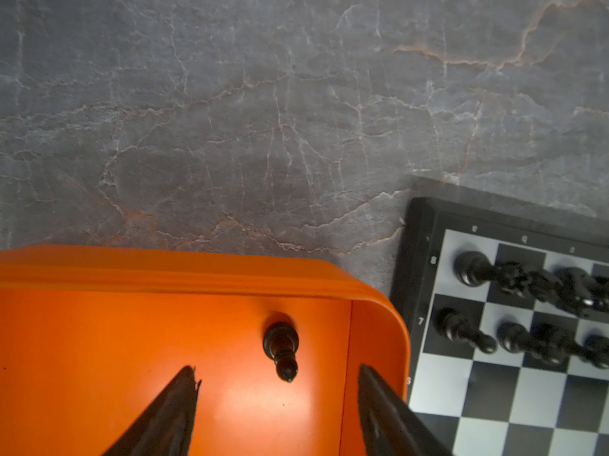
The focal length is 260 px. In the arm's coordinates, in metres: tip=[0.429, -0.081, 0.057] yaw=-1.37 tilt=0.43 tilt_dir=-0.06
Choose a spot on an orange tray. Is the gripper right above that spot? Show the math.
Orange tray: pixel (56, 333)
Spot straight below the gripper: (267, 330)
Gap right in the picture ≈ -0.108 m
Gap up in the picture ≈ 0.002 m
Picture right, in the arm's axes = (cos(yaw), sin(yaw)) = (cos(-1.37), sin(-1.37)) = (0.199, -0.980)
Picture up, in the arm's axes = (-sin(yaw), cos(yaw)) = (0.980, 0.199)
Move = gap right × picture right + gap up × picture up = -0.108 × (0.199, -0.980) + 0.002 × (0.980, 0.199) = (-0.020, 0.106) m
Target = tip + move = (0.429, -0.081) + (-0.020, 0.106) = (0.409, 0.025) m
Length of the move = √((-0.020)² + 0.106²) = 0.108 m
Lined up (within 0.02 m)? 0.108 ≥ 0.02, so no
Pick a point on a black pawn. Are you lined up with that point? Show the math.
Black pawn: pixel (454, 325)
Spot straight below the gripper: (267, 330)
Gap right in the picture ≈ 0.097 m
Gap up in the picture ≈ 0.003 m
Picture right, in the arm's axes = (cos(yaw), sin(yaw)) = (cos(-1.37), sin(-1.37)) = (0.199, -0.980)
Picture up, in the arm's axes = (-sin(yaw), cos(yaw)) = (0.980, 0.199)
Move = gap right × picture right + gap up × picture up = 0.097 × (0.199, -0.980) + 0.003 × (0.980, 0.199) = (0.022, -0.094) m
Target = tip + move = (0.429, -0.081) + (0.022, -0.094) = (0.451, -0.175) m
Length of the move = √(0.022² + (-0.094)²) = 0.097 m
Lined up (within 0.02 m)? 0.097 ≥ 0.02, so no
